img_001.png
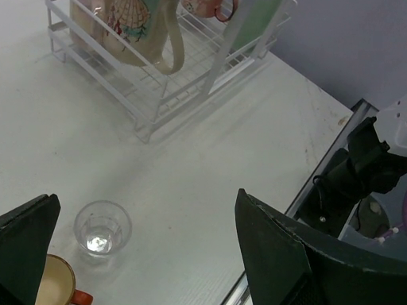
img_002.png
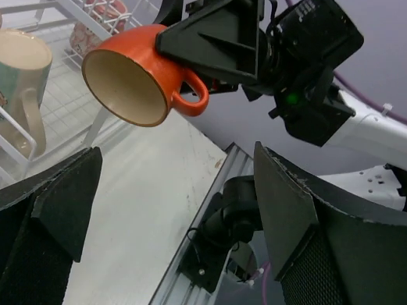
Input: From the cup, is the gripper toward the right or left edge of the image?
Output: right
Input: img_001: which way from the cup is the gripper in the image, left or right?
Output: right
